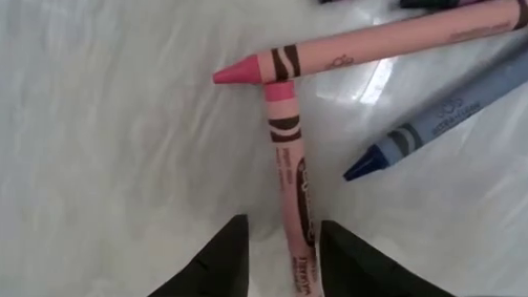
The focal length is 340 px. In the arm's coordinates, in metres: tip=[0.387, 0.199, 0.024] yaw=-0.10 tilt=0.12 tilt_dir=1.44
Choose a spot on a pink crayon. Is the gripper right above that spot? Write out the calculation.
Pink crayon: at (293, 214)
Spot straight below the gripper: (284, 235)
Gap right in the image ≈ 0.002 m
Gap up in the image ≈ 0.010 m
Image right, in the arm's axes = (cos(yaw), sin(yaw)) = (cos(-0.10), sin(-0.10)) = (0.995, -0.100)
Image up, in the arm's axes = (-sin(yaw), cos(yaw)) = (0.100, 0.995)
Move = gap right × image right + gap up × image up = 0.002 × (0.995, -0.100) + 0.010 × (0.100, 0.995) = (0.003, 0.010) m
Target = tip + move = (0.387, 0.199) + (0.003, 0.010) = (0.390, 0.209) m
Length of the move = √(0.003² + 0.010²) = 0.010 m
Lined up (within 0.02 m)? 0.010 < 0.02, so yes
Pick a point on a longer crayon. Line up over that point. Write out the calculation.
Longer crayon: at (374, 45)
Spot straight below the gripper: (284, 235)
Gap right in the image ≈ 0.021 m
Gap up in the image ≈ 0.056 m
Image right, in the arm's axes = (cos(yaw), sin(yaw)) = (cos(-0.10), sin(-0.10)) = (0.995, -0.100)
Image up, in the arm's axes = (-sin(yaw), cos(yaw)) = (0.100, 0.995)
Move = gap right × image right + gap up × image up = 0.021 × (0.995, -0.100) + 0.056 × (0.100, 0.995) = (0.026, 0.054) m
Target = tip + move = (0.387, 0.199) + (0.026, 0.054) = (0.413, 0.253) m
Length of the move = √(0.026² + 0.054²) = 0.060 m
Lined up already (within 0.02 m)? 0.060 ≥ 0.02, so no
